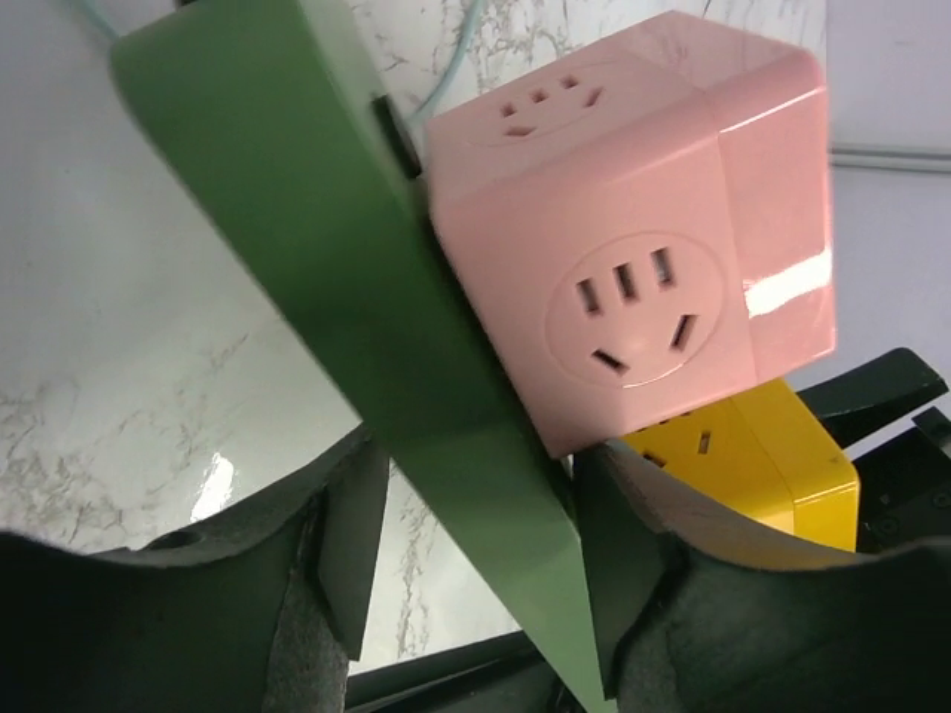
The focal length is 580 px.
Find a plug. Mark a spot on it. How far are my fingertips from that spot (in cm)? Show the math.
Where the fingertips would meet: pixel (477, 431), depth ~ 14.9 cm
Plug: pixel (629, 199), depth ~ 8.2 cm
Forward = object depth - fingertip depth = 8.2 - 14.9 = -6.7 cm
Right of the fingertips ~ 2.2 cm
Down from the fingertips ~ -4.1 cm
Total distance = sqrt(forward**2 + right**2 + down**2) = sqrt((-6.7)**2 + 2.2**2 + (-4.1)**2) = 8.2 cm
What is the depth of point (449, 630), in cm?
33.3
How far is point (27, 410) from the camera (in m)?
0.14
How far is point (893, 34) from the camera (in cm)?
65.4
